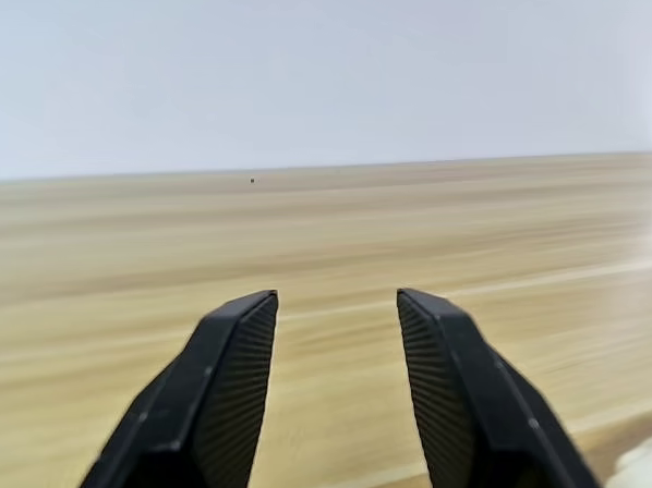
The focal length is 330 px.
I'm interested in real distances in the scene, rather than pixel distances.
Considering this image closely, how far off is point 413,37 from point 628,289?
0.430 meters

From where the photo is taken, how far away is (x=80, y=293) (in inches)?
10.21

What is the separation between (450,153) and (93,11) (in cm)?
55.5

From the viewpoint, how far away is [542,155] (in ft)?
2.100

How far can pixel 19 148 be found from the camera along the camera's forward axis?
18.32 inches

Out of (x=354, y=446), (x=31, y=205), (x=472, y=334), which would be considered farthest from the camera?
(x=31, y=205)

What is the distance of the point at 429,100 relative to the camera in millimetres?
544

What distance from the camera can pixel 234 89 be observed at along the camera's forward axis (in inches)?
19.01

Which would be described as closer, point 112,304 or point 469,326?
point 469,326

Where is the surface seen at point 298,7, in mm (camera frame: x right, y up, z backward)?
(-37, 316, -458)

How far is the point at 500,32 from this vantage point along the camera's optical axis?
51.8 cm

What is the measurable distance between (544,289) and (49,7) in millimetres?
621

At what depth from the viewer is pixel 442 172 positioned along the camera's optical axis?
556 millimetres

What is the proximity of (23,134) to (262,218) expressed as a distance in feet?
1.196

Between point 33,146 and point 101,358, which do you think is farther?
point 33,146

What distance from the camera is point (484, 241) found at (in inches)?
13.52

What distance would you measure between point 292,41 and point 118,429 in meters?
0.523

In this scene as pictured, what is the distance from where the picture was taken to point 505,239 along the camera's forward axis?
1.145 feet

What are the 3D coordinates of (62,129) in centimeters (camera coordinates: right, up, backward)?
(-36.4, 15.9, -46.5)

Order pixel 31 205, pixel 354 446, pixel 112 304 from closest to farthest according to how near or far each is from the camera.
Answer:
pixel 354 446
pixel 112 304
pixel 31 205

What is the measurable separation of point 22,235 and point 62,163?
0.183m

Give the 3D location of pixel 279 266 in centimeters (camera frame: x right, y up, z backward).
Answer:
(-4.2, -2.1, -29.7)
